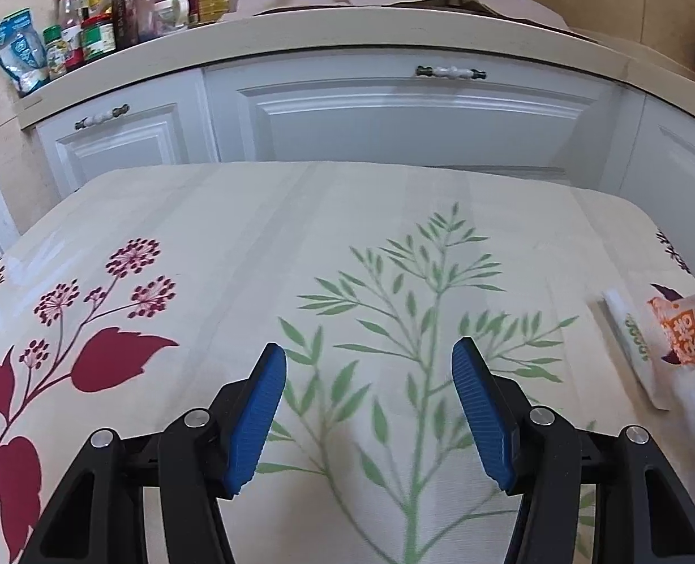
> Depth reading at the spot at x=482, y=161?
0.585 m.
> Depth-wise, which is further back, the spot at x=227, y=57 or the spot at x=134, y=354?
The spot at x=227, y=57, by depth.
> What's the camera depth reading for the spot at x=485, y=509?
0.117 m.
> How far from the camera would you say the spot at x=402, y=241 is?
It's about 0.256 m away.
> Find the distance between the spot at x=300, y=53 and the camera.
I'd say 0.437 m.
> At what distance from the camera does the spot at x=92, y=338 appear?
0.195 m.
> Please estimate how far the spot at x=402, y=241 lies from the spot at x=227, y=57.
roughly 0.420 m
